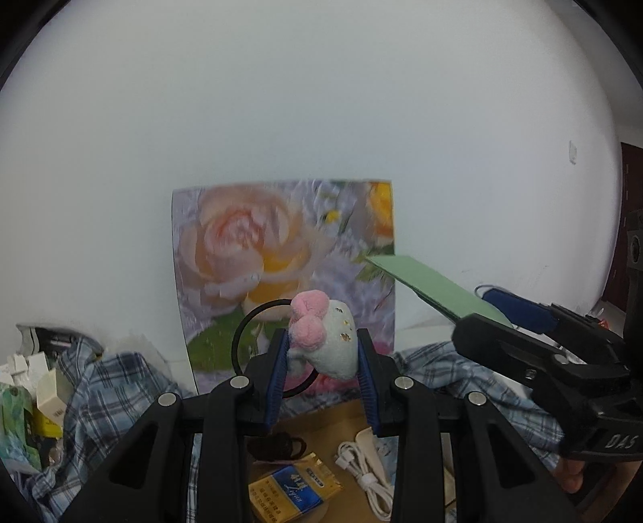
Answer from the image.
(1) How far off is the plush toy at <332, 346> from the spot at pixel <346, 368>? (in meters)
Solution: around 0.013 meters
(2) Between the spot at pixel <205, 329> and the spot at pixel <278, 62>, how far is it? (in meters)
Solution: around 0.390 meters
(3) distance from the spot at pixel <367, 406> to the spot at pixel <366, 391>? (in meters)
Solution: around 0.006 meters
